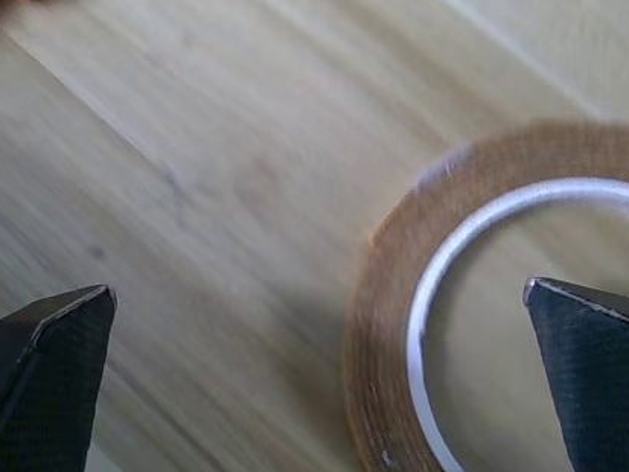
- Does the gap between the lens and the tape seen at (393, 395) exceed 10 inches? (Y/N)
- N.
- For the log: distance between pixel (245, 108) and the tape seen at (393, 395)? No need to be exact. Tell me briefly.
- Straight line: 3 inches.
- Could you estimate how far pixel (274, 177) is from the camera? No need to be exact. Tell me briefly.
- Maybe 6 inches.
